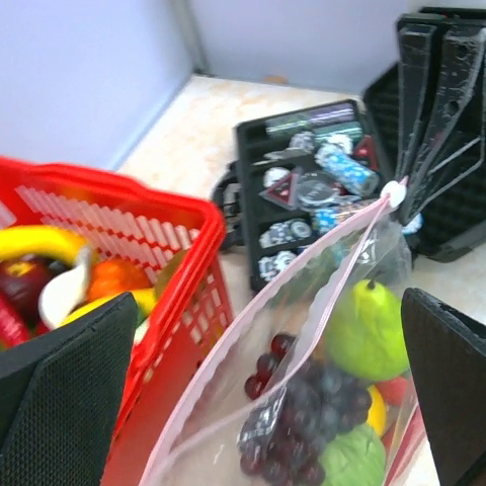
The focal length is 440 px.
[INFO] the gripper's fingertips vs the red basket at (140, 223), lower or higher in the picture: lower
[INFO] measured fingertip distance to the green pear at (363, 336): 169 millimeters
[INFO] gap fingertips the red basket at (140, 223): 328 millimeters
